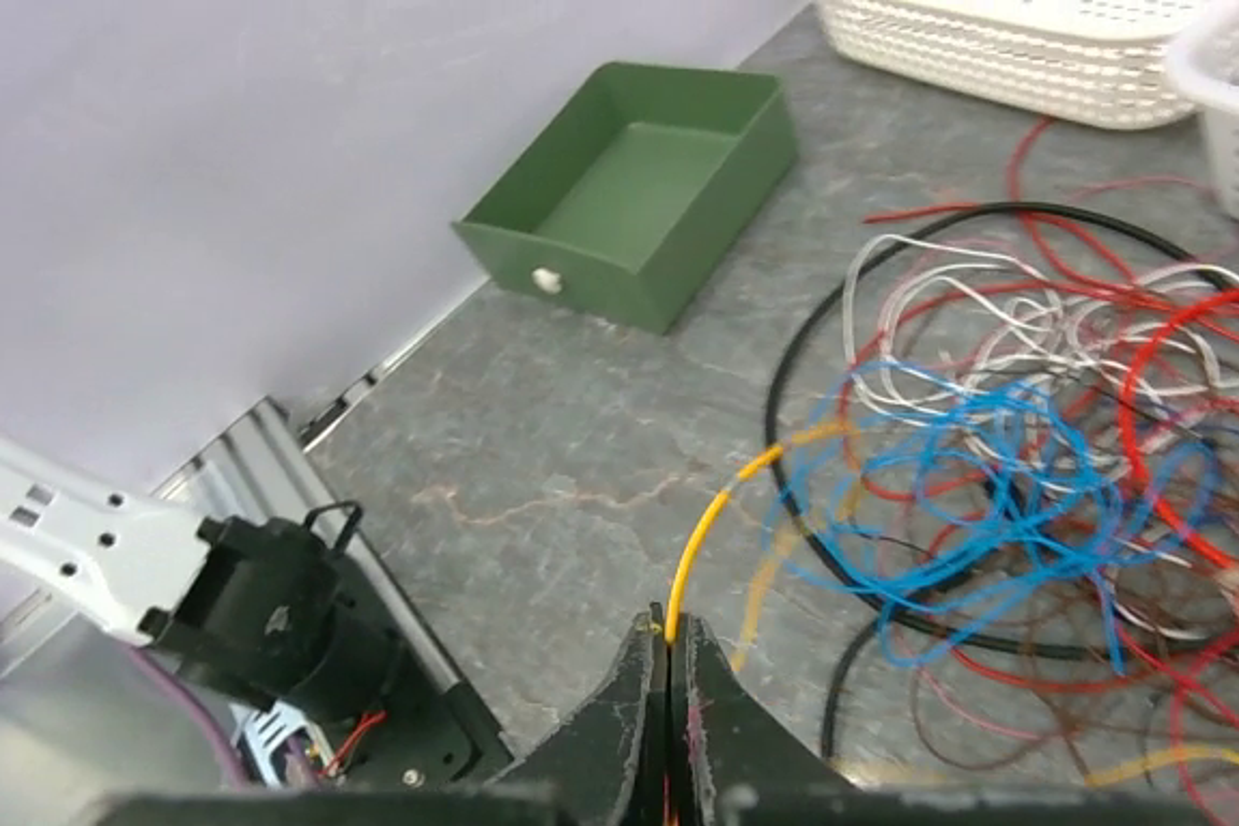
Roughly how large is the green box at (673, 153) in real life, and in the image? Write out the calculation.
Real span ≈ 21.9 cm
Opposite edges: (546, 294), (748, 73)
Span in pixels = sqrt((748 - 546)^2 + (294 - 73)^2) = 299 px
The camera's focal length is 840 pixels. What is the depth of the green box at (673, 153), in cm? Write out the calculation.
Depth = focal length * real span / span in pixels = 840 * 21.9 / 299 = 61.5 cm
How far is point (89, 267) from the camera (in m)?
0.58
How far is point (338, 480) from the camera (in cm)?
61.9
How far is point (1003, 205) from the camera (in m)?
0.52
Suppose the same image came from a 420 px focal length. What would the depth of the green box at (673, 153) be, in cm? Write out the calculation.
Depth = focal length * real span / span in pixels = 420 * 21.9 / 299 = 30.8 cm
